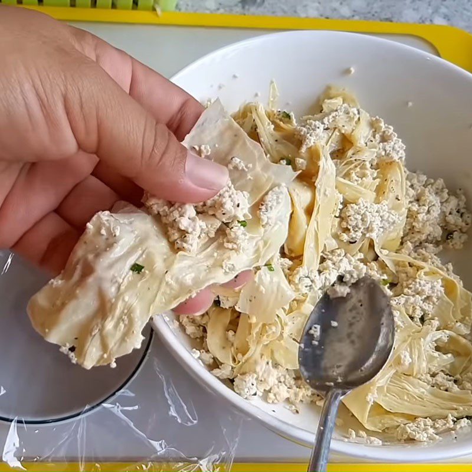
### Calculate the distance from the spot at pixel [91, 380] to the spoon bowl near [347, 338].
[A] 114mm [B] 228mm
[A] 114mm

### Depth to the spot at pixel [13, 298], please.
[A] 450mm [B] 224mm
[A] 450mm

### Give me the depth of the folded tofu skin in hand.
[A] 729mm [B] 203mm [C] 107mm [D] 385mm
[D] 385mm

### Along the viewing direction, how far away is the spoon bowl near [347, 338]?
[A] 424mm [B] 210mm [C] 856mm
[A] 424mm

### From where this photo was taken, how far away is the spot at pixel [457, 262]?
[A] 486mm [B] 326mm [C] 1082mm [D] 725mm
[A] 486mm

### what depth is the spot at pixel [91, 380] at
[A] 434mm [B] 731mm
[A] 434mm

